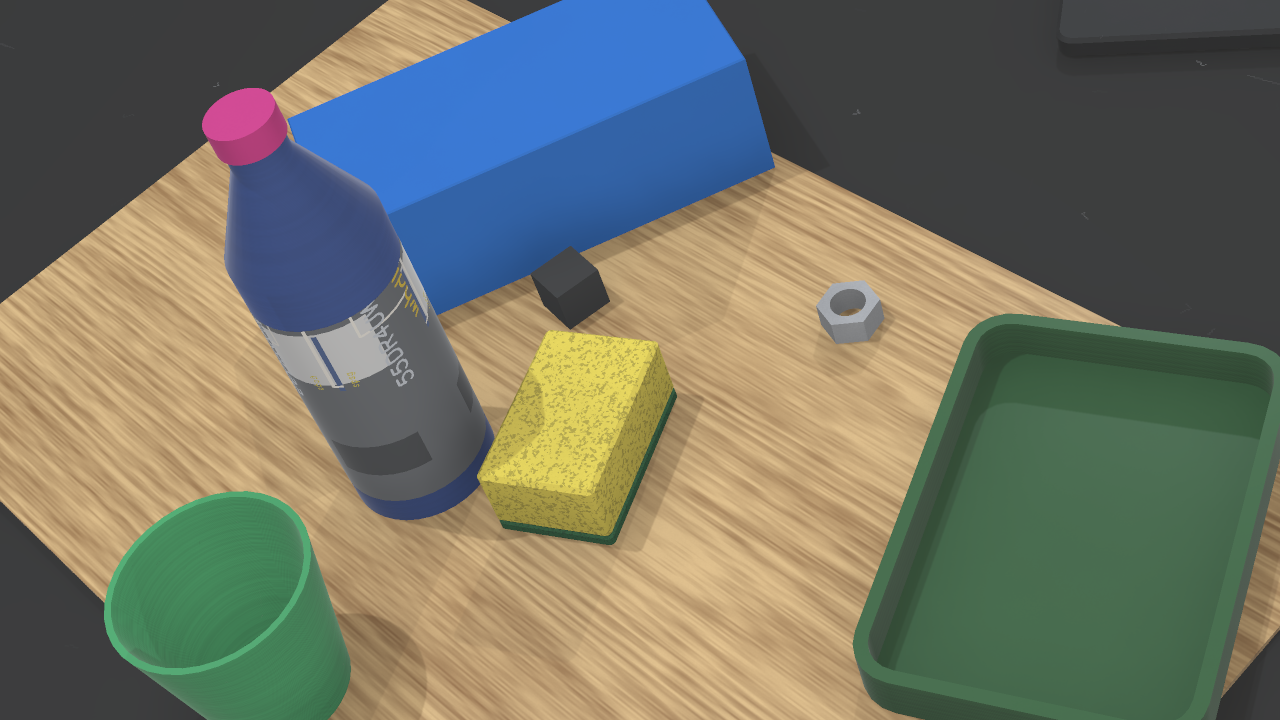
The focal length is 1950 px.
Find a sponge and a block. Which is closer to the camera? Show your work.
Sponge: at (578, 436), depth: about 84.4 cm
Block: at (570, 287), depth: about 92.9 cm
Depths: 84.4 < 92.9
Closer to the camera: sponge
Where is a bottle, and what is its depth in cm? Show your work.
Position in the image: (346, 315)
Endpoints: (266, 337), (411, 265)
Span in the image = sqrt((411 - 266)^2 + (337 - 265)^2) = 162 px
True span: about 6.7 cm
Distance from the camera = focal length * true span / span in the image = 1950 * 6.7 / 162 = 80.6 cm
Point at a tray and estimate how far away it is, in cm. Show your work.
Position in the image: (1076, 528)
Endpoints: (909, 487), (1251, 572)
Span in the image = sqrt((1251 - 909)^2 + (572 - 487)^2) = 352 px
True span: about 13.9 cm
Distance from the camera = focal length * true span / span in the image = 1950 * 13.9 / 352 = 77.0 cm
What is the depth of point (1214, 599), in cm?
75.6
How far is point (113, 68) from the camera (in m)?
1.192
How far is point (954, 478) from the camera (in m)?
0.824
